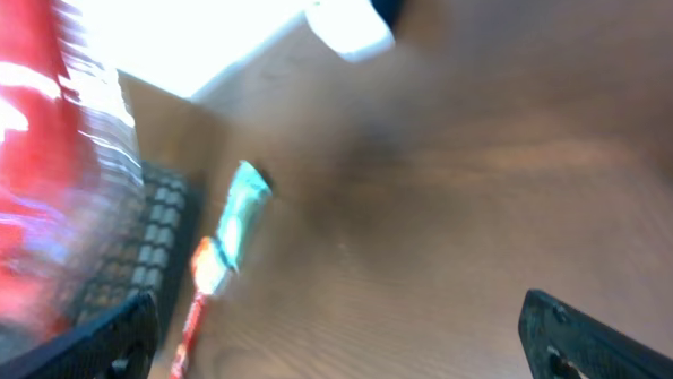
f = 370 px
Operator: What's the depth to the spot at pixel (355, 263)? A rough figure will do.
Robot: about 35 centimeters
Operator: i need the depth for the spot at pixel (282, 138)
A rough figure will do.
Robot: about 56 centimeters
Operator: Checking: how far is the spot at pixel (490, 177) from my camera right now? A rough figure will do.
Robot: about 27 centimeters
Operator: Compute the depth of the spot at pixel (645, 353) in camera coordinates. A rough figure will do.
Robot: about 6 centimeters
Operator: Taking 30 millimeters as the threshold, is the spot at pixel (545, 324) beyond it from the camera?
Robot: yes
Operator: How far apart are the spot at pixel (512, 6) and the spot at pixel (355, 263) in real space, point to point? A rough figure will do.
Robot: about 26 centimeters
